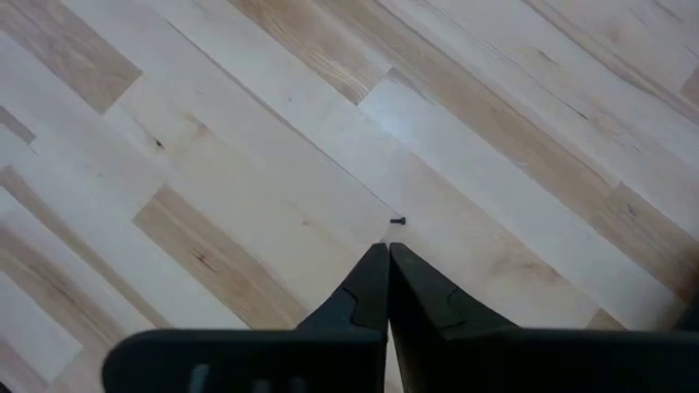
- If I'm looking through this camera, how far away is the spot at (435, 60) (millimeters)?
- 279 mm
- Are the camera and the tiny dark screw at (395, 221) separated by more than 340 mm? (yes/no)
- No
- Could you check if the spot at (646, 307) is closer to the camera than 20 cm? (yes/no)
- No
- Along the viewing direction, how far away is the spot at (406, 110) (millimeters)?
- 274 mm
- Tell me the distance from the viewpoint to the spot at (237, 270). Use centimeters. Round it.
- 26 cm
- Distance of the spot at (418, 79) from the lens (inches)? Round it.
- 11 in
